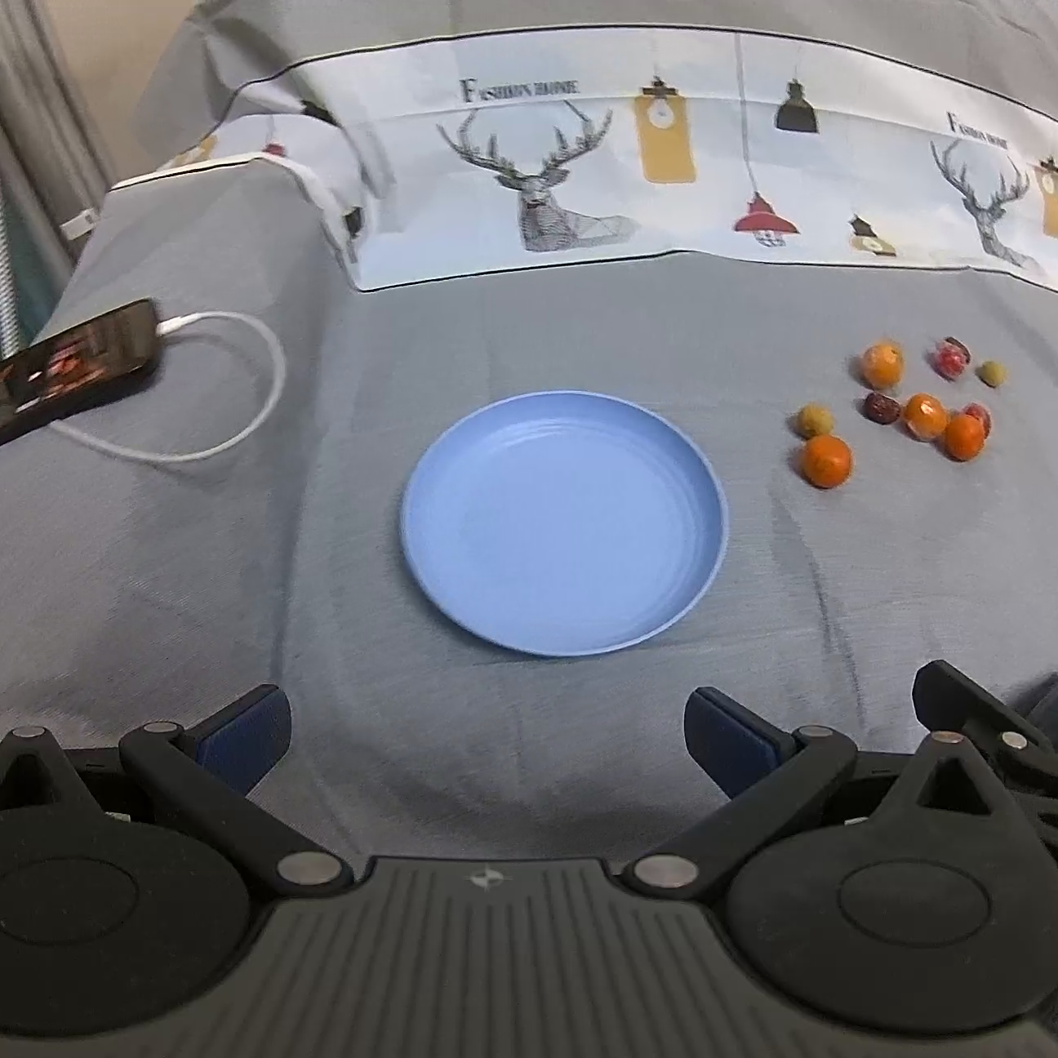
To bring the black phone into the middle of the view after focusing on the large orange near (965, 436), should I tell the operator to pan right or left?
Answer: left
From the camera's viewpoint, should the black phone be moved right or left to close the sideways gap to the small yellow fruit near (815, 421)?
Answer: right
